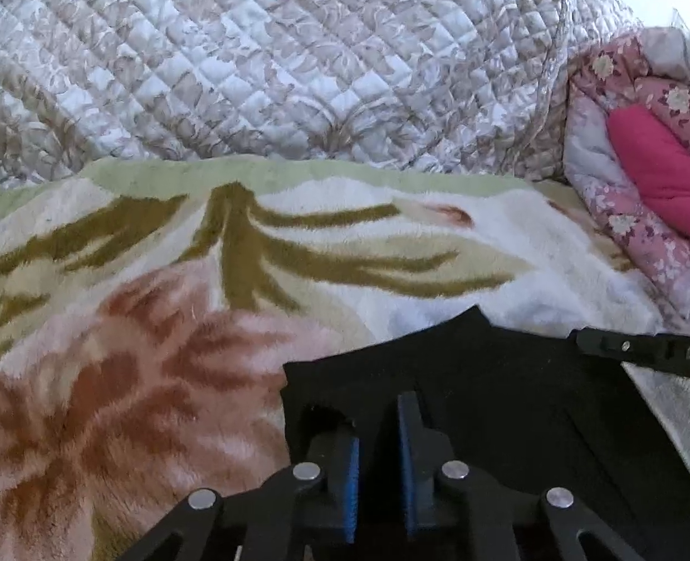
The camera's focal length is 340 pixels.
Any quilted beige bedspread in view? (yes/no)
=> Yes
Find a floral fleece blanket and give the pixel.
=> (131, 321)
